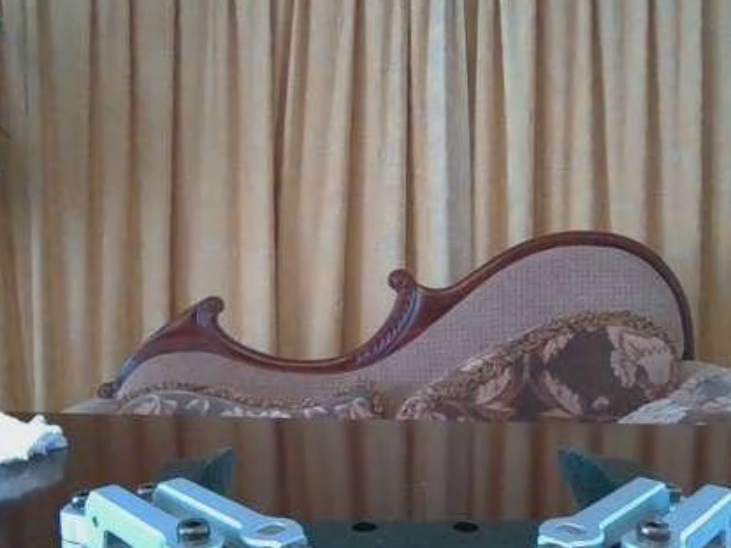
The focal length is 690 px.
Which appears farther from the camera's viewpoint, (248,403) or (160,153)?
(160,153)

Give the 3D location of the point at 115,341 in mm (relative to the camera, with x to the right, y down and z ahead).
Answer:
(-961, 261, 2634)

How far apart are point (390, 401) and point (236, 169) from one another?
1.19m

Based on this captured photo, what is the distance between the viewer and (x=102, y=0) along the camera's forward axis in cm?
260.8

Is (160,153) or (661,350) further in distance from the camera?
(160,153)

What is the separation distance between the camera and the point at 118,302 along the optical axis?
2.63 metres

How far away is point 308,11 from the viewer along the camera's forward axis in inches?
101.07

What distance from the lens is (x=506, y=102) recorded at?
250.0cm

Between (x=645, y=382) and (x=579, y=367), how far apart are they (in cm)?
15.8

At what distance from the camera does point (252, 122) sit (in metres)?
2.54

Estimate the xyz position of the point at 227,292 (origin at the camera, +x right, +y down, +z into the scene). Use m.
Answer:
(-0.518, 0.071, 2.601)

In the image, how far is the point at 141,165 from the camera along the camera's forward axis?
2.60m

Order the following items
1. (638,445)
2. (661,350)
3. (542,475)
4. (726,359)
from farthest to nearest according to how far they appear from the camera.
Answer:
1. (726,359)
2. (661,350)
3. (638,445)
4. (542,475)

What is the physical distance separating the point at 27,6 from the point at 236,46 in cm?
82.0

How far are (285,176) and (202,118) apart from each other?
384 millimetres

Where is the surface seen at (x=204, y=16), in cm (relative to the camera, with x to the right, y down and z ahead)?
(-59.7, -95.9, 259.5)

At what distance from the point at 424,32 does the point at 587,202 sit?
851mm

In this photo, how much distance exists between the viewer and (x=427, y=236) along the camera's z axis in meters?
2.49

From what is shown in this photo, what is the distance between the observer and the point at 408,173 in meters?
2.52

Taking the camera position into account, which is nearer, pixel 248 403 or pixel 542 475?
pixel 542 475

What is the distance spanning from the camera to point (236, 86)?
2589 mm

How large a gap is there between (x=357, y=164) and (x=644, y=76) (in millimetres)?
1069

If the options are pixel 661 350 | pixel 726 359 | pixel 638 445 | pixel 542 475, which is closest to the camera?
pixel 542 475
